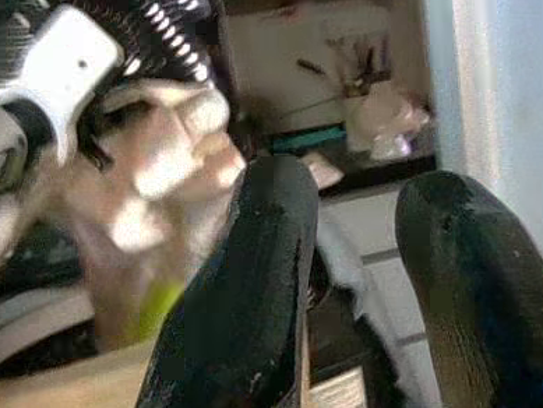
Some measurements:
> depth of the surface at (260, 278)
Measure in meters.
0.067 m
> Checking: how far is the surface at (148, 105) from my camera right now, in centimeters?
41.4 cm
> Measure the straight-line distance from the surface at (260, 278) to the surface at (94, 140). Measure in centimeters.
35.5 cm
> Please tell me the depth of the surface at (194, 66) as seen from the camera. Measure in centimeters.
78.8 cm
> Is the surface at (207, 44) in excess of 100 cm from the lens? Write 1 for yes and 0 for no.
0
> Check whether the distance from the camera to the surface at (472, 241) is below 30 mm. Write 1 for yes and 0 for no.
0
